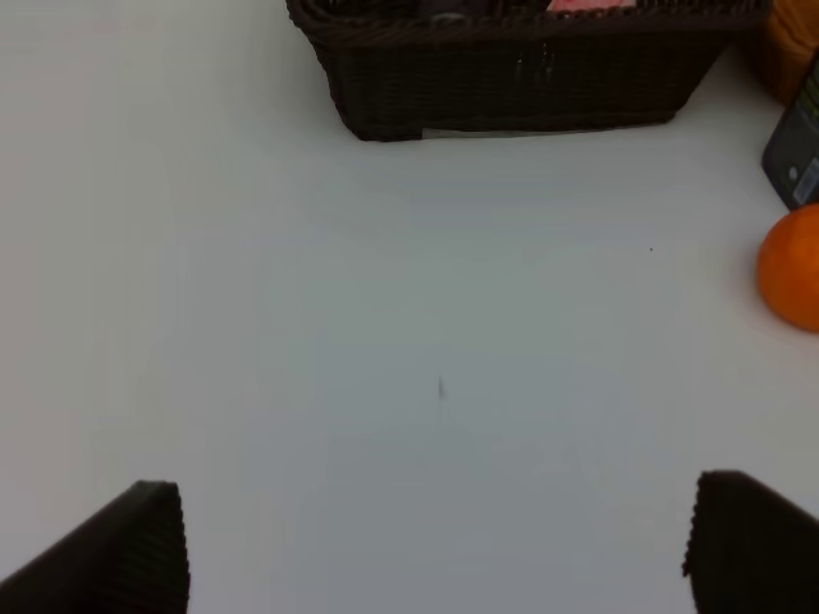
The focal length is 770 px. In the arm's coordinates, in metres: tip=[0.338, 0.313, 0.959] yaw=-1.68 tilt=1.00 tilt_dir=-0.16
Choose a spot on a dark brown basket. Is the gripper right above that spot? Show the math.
Dark brown basket: pixel (512, 77)
Where the gripper would land: below the image
Offset right in the image ≈ 0.077 m
Offset up in the image ≈ 0.360 m
Image right, in the arm's axes = (cos(yaw), sin(yaw)) = (cos(-1.68), sin(-1.68)) = (-0.109, -0.994)
Image up, in the arm's axes = (-sin(yaw), cos(yaw)) = (0.994, -0.109)
Move = offset right · image right + offset up · image up = 0.077 · (-0.109, -0.994) + 0.360 · (0.994, -0.109) = (0.349, -0.116) m
Goal = tip + move = (0.338, 0.313) + (0.349, -0.116) = (0.687, 0.197) m
Length of the move = √(0.349² + (-0.116)²) = 0.368 m
Lined up (within 0.02 m)? 0.368 ≥ 0.02, so no
